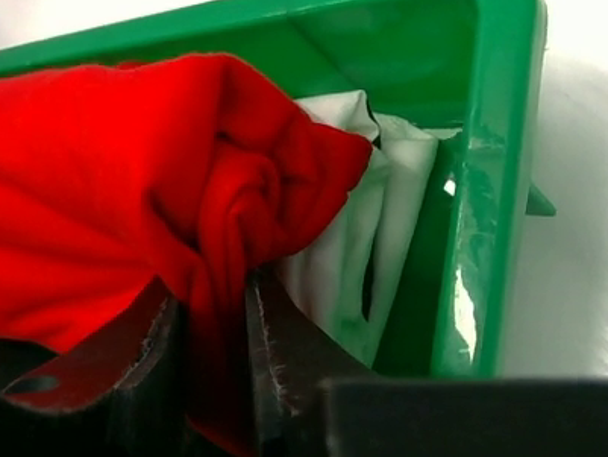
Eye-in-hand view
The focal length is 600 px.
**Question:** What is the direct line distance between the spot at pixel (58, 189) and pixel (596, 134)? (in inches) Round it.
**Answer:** 5 in

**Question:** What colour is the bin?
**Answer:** The bin is green.

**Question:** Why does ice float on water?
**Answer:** Ice floats because it is less dense than liquid water.

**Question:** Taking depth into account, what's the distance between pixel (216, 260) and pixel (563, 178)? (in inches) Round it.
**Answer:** 4 in

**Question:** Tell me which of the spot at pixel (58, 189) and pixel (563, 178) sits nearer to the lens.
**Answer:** The spot at pixel (58, 189)

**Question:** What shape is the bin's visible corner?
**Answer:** Roughly a right angle

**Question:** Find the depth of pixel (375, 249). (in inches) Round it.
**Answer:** 7 in

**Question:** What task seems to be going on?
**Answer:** Moving cloth into or out of a bin

